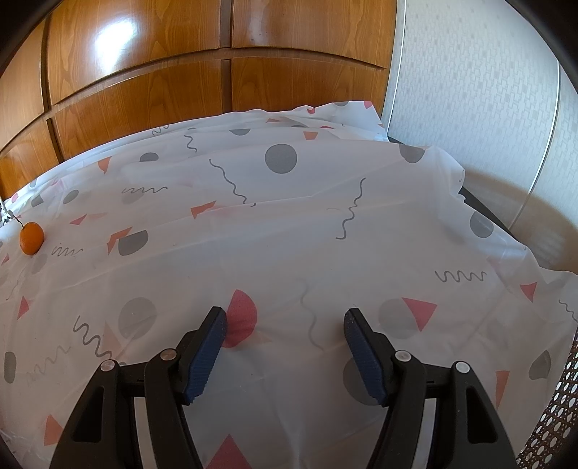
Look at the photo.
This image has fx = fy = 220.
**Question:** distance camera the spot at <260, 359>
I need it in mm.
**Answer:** About 102 mm

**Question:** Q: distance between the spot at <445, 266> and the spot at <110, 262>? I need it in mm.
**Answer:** About 277 mm

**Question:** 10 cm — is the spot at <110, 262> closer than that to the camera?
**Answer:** No

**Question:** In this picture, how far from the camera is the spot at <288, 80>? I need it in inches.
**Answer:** About 13.5 in

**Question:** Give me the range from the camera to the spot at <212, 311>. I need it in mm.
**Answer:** About 106 mm

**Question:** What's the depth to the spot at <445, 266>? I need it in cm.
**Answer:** About 15.2 cm

